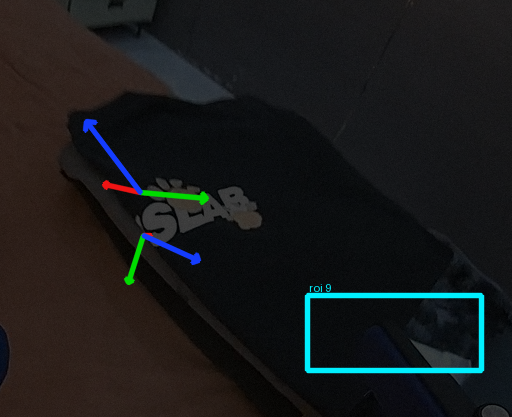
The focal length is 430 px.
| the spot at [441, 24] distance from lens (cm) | 106.0 |
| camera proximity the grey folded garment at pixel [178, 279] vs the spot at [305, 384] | spot at [305, 384] |
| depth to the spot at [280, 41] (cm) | 137.8 |
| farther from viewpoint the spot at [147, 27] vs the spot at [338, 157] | spot at [147, 27] |
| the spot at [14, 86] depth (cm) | 47.8 |
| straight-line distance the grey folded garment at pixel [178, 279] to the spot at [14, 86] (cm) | 36.4 |
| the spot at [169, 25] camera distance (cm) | 161.7 |
